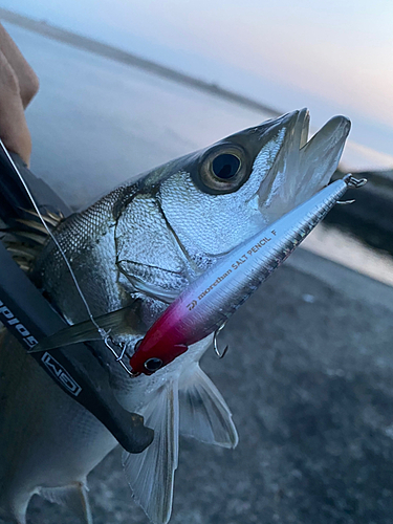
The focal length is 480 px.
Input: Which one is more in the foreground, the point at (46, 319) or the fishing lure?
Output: Looking at the point at (46, 319) and the fishing lure, the camera sits closer to the fishing lure.
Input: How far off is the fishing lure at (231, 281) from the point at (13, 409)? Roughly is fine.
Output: Between the point at (13, 409) and the fishing lure at (231, 281), the distance is 6 inches.
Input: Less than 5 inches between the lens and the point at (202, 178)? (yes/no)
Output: no
